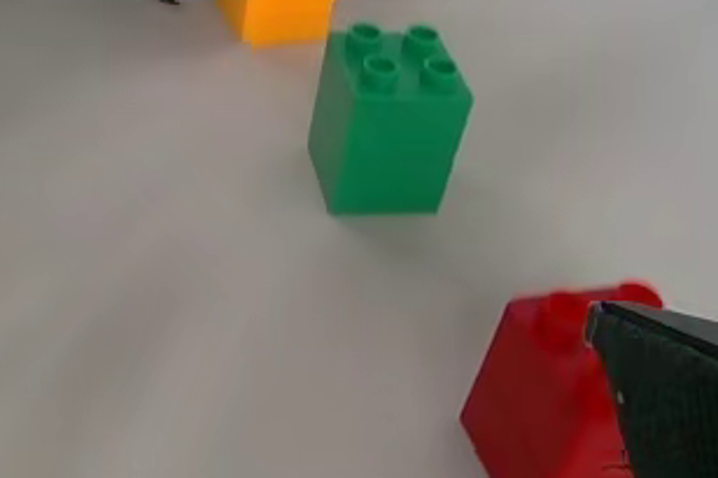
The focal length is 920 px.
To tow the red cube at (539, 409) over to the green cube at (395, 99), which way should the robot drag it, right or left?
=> left
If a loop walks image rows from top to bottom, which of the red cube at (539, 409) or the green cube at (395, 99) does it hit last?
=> the red cube
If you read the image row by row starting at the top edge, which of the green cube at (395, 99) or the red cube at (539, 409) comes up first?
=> the green cube
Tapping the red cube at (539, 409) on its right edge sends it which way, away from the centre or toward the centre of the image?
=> toward the centre
